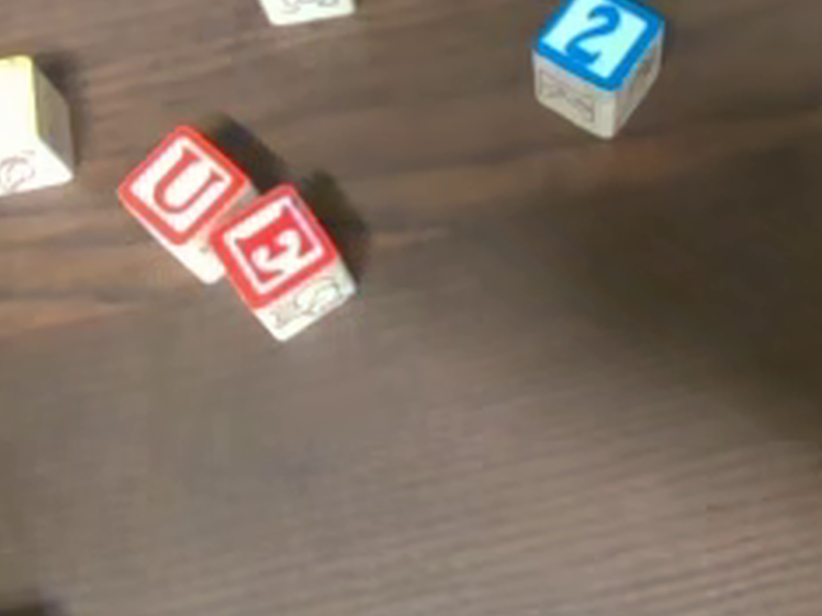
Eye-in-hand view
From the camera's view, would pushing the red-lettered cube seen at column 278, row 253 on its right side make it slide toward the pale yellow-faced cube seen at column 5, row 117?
yes
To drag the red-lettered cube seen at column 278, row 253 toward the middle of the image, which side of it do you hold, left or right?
right
